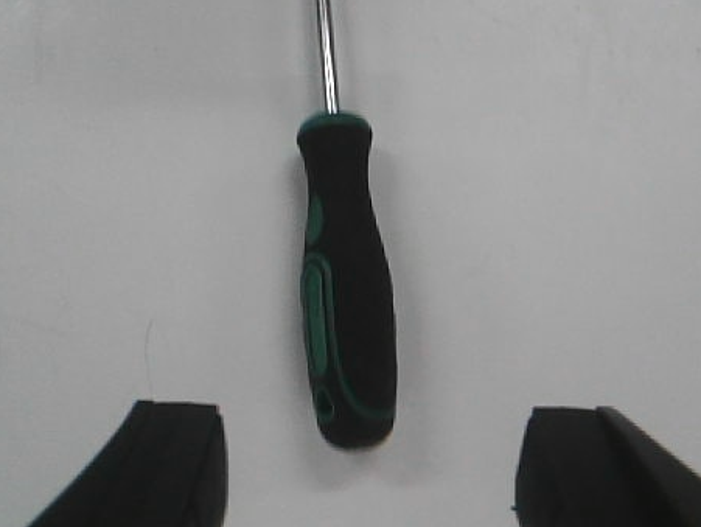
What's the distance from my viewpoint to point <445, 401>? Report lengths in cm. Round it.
27

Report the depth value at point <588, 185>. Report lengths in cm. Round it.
28

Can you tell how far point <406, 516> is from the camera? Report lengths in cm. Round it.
26

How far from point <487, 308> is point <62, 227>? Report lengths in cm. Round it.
15

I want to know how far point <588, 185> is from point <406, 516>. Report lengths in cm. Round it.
13

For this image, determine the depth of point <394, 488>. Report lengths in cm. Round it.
26

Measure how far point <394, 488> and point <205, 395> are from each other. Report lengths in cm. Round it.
7

